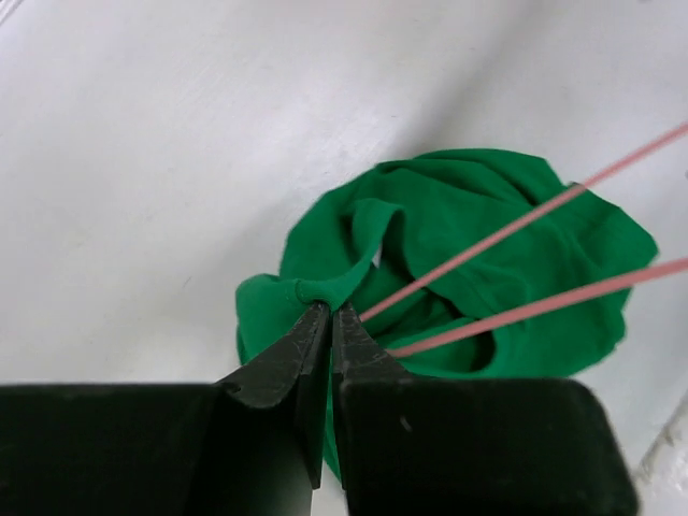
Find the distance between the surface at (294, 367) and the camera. about 0.086 m
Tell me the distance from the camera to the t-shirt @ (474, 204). about 0.345 m
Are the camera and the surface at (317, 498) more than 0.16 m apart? yes
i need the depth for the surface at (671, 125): about 0.406 m
